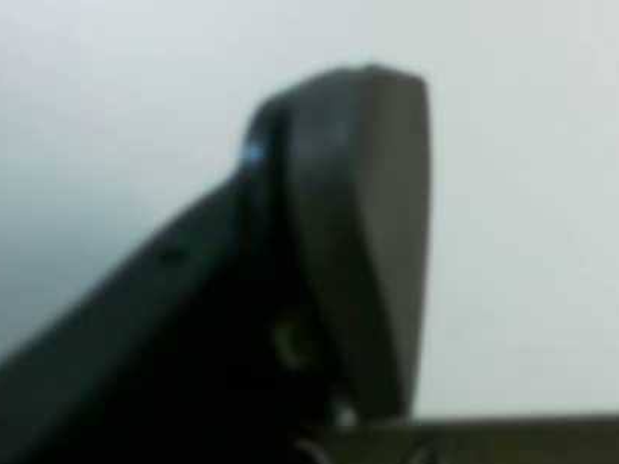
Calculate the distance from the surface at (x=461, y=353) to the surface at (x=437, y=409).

approx. 13 millimeters

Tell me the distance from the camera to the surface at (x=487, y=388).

approx. 179 millimeters

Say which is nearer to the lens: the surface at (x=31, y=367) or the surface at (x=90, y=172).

the surface at (x=31, y=367)

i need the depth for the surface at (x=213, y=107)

approx. 195 millimeters

